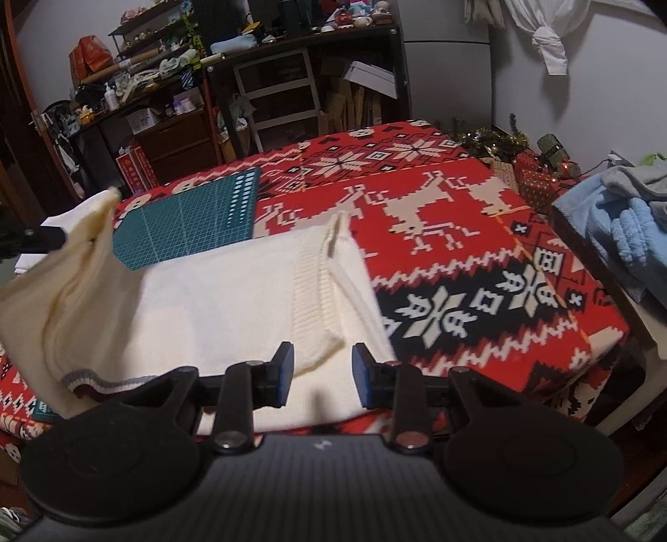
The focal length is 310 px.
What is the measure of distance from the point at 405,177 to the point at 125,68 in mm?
2095

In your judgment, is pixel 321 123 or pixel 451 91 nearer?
pixel 451 91

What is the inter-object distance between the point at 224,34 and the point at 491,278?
5.644 ft

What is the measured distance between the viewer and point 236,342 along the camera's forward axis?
0.829 ft

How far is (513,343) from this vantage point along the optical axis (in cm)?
20.6

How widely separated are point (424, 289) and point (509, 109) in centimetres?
170.8

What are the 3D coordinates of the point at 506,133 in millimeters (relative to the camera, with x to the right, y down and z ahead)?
(1091, -830, 1443)

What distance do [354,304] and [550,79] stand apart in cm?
151.0

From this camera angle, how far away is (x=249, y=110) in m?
1.659

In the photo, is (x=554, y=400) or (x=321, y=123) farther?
(x=321, y=123)

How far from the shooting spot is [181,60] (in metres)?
1.349

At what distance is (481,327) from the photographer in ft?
0.735

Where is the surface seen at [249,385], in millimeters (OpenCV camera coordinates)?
(-20, 30, 81)

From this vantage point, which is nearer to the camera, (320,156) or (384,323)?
(384,323)

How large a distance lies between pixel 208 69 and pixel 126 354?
1.533 meters

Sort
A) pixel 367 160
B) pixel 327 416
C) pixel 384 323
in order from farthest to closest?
pixel 367 160 > pixel 384 323 > pixel 327 416

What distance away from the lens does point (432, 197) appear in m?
0.364

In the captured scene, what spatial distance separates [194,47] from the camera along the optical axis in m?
1.366

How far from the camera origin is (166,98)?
155.0 cm

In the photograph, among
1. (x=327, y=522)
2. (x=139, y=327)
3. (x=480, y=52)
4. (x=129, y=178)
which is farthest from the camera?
(x=129, y=178)

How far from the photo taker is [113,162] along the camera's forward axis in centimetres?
199.1

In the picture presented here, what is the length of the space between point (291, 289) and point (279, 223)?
0.141 m

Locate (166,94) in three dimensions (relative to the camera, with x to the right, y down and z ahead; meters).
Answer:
(-0.969, -1.139, 1.531)
